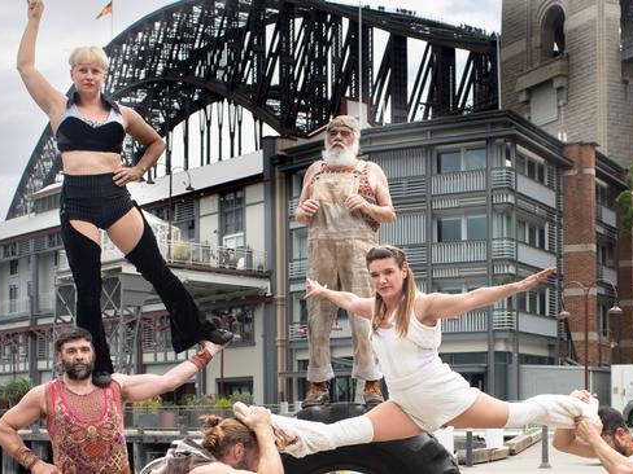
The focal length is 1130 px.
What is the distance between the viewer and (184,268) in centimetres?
4447

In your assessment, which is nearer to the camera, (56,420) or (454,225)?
(56,420)

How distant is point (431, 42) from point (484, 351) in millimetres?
19889

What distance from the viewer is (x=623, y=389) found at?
127 feet

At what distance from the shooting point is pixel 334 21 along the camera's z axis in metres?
56.7

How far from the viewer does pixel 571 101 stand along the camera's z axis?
5559cm

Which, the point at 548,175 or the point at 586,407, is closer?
the point at 586,407

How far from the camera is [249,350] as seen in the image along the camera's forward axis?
49595mm

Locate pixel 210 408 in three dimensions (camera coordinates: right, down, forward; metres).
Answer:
(-2.68, 4.37, 28.68)

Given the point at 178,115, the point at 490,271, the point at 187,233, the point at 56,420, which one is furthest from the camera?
the point at 178,115

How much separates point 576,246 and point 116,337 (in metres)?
20.5

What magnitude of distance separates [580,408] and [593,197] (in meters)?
43.6

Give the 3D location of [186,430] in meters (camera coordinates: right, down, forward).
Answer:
(-3.44, 5.12, 29.84)

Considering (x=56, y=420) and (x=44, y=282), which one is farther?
(x=44, y=282)

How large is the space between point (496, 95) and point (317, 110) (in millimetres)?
10221

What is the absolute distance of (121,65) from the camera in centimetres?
6608

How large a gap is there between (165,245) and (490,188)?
13.2 m

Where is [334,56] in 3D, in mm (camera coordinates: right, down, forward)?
(884, -9126, 56747)

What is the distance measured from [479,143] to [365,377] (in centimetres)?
3675

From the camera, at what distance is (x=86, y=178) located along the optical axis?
684 centimetres

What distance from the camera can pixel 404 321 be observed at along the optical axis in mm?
6551

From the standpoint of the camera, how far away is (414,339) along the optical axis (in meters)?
6.56

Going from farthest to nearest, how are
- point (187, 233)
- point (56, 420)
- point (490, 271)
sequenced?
point (187, 233) > point (490, 271) > point (56, 420)
